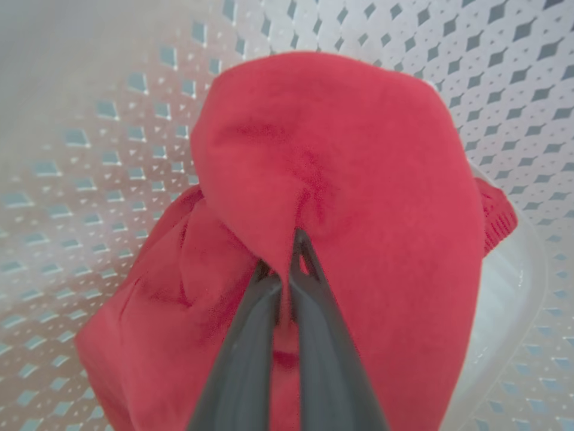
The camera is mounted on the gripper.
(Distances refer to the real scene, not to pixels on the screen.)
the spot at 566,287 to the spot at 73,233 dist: 23.4 cm
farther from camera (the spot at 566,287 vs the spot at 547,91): The spot at 566,287
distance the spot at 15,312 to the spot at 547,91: 23.5 cm
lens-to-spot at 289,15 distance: 11.6 cm
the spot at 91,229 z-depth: 12.1 cm
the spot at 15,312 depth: 10.8 cm
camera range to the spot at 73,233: 11.4 cm
